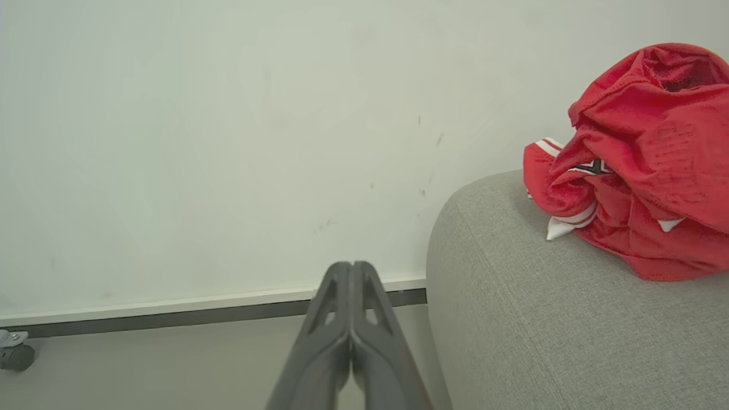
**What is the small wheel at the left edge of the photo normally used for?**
It lets a piece of furniture or equipment roll across the floor.

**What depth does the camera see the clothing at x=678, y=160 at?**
approximately 26.1 cm

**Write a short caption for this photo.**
Crumpled garment on a padded seat

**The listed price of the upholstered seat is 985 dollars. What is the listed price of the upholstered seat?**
985 dollars

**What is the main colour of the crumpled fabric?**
Red

